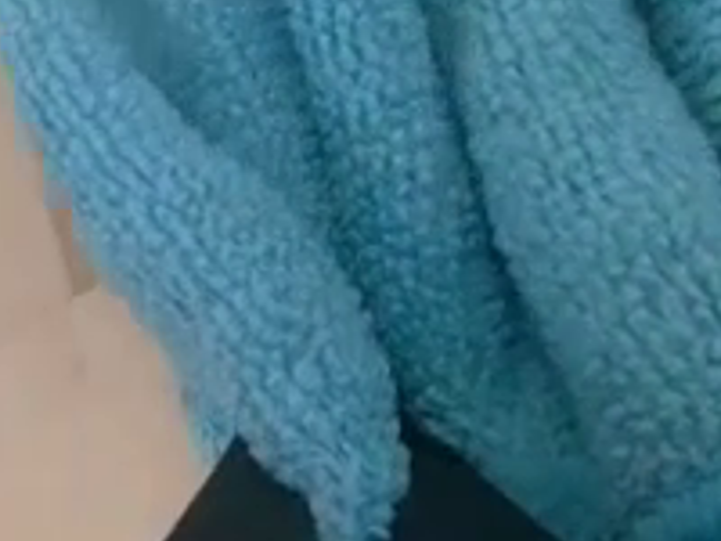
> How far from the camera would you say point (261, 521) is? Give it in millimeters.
82mm.
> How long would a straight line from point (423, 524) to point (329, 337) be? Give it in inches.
0.6in.
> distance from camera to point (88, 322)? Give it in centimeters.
14.0cm.
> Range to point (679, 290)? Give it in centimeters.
9.0cm.
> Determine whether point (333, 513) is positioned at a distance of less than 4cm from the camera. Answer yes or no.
No.
